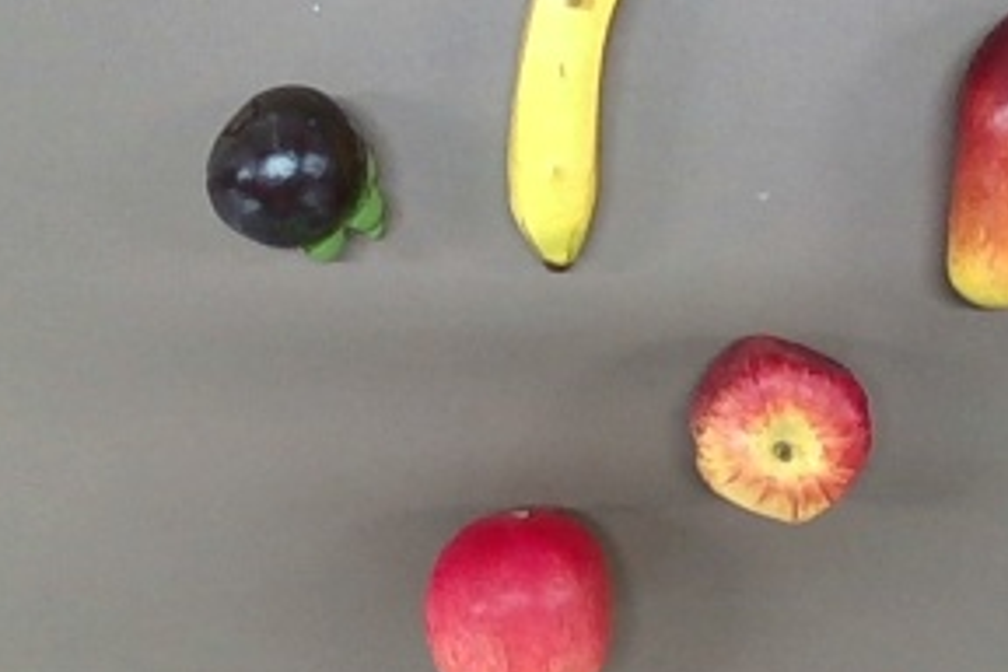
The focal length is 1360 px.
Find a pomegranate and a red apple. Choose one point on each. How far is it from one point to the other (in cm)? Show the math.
Pomegranate: pixel (519, 582), depth ≈ 52.1 cm
Red apple: pixel (778, 411), depth ≈ 50.4 cm
Gap across the image ≈ 11.9 cm
Depth gap = 52.1 - 50.4 = 1.7 cm
Total distance = √(gap across the image² + depth gap²) = √(11.9² + 1.7²) = 12.0 cm
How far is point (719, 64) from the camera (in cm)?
54.7
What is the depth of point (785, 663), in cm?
58.6
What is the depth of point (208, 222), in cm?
56.4
